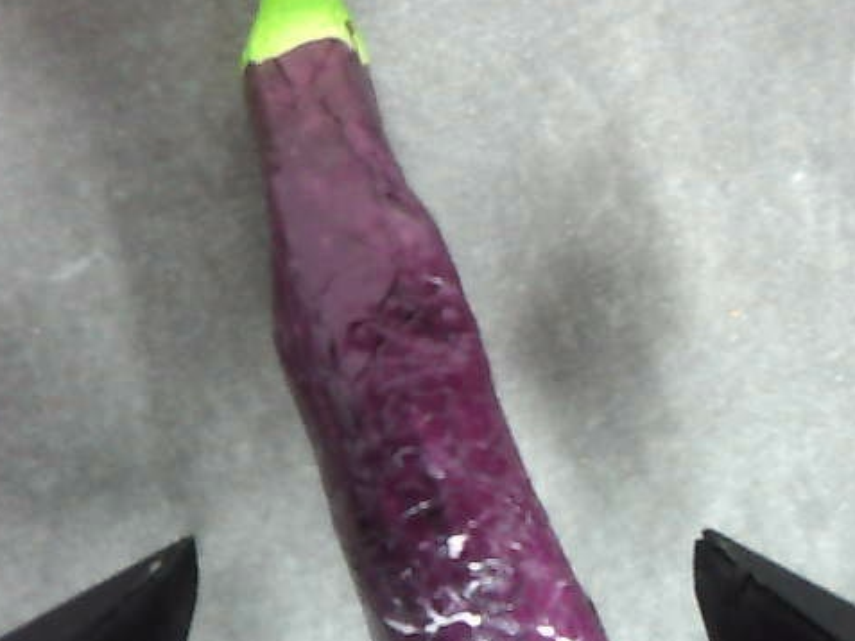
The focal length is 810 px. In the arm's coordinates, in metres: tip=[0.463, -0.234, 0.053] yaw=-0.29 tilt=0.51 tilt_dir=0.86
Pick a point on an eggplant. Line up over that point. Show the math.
Eggplant: at (425, 504)
Where the gripper would land: (446, 561)
Error right in the picture: about -0.005 m
Error up in the picture: about 0.010 m
Picture right, in the arm's axes = (cos(yaw), sin(yaw)) = (cos(-0.29), sin(-0.29)) = (0.958, -0.286)
Picture up, in the arm's axes = (-sin(yaw), cos(yaw)) = (0.286, 0.958)
Move = error right * picture right + error up * picture up = -0.005 * (0.958, -0.286) + 0.010 * (0.286, 0.958) = (-0.002, 0.011) m
Target = tip + move = (0.463, -0.234) + (-0.002, 0.011) = (0.461, -0.223) m
Distance to move = sqrt((-0.002)^2 + 0.011^2) = 0.011 m
Lined up already (within 0.02 m)? 0.011 < 0.02, so yes
